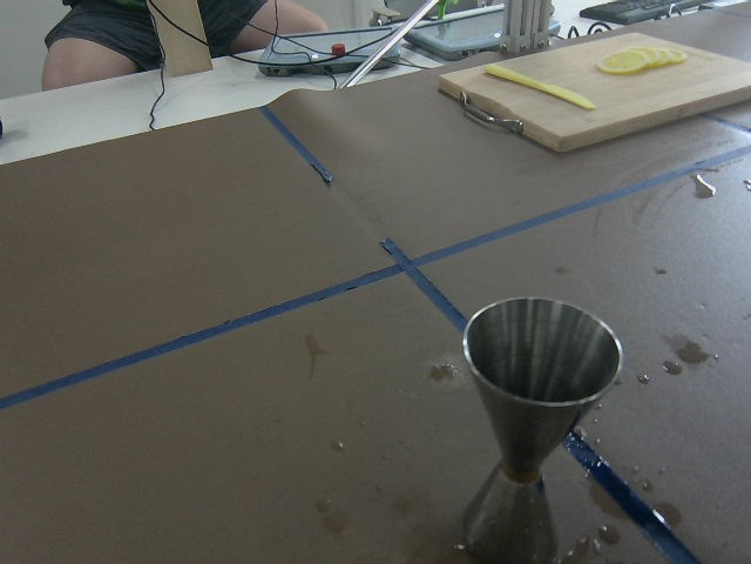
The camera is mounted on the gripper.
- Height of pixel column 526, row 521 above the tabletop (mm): 26
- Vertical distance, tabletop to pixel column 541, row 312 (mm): 111
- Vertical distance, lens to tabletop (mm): 241
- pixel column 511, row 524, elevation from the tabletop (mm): 25
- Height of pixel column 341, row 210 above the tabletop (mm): 0
